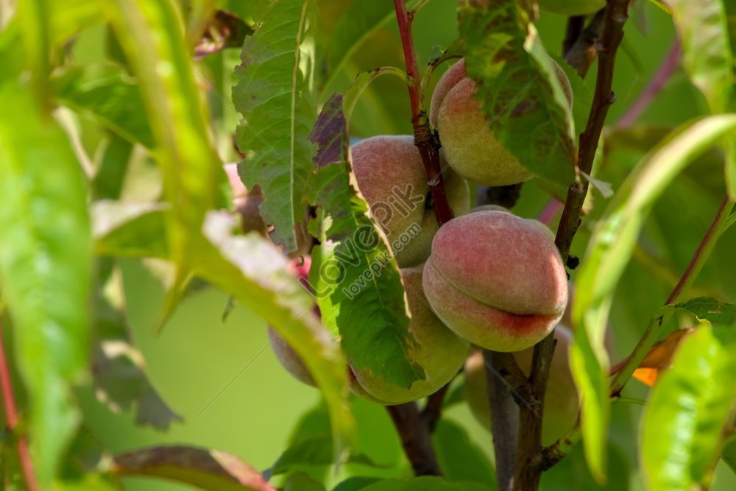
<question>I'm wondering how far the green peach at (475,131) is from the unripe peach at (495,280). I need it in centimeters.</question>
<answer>About 5.0 cm</answer>
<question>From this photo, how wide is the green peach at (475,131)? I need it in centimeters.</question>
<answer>About 4.6 cm</answer>
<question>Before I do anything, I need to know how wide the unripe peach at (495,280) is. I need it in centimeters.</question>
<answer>About 4.7 cm</answer>
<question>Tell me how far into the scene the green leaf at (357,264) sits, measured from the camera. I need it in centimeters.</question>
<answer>About 42.0 cm</answer>
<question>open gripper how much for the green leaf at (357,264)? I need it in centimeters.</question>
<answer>About 2.7 cm</answer>
